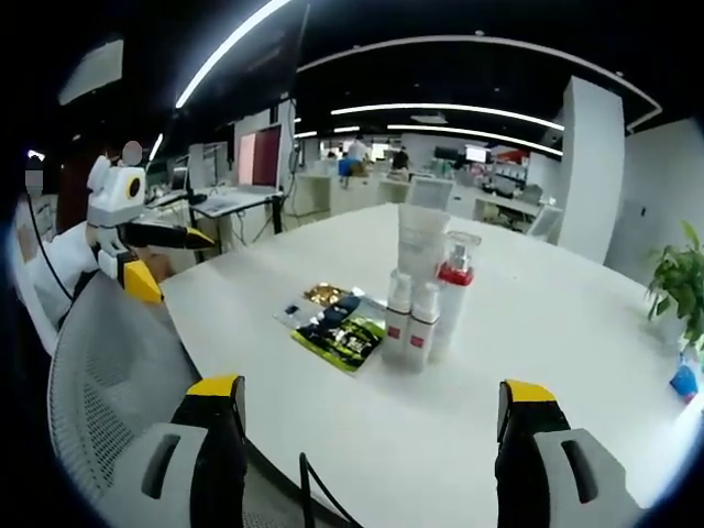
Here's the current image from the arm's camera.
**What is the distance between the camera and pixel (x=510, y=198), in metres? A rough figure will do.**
Roughly 2.6m from the viewpoint.

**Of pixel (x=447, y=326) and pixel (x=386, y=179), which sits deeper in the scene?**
Pixel (x=386, y=179) is deeper.

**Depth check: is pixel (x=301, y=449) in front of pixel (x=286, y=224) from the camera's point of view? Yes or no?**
yes

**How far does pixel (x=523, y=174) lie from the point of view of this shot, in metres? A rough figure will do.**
Somewhere near 4.2m.

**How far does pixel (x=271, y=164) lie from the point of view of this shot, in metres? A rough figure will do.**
Roughly 0.7m.

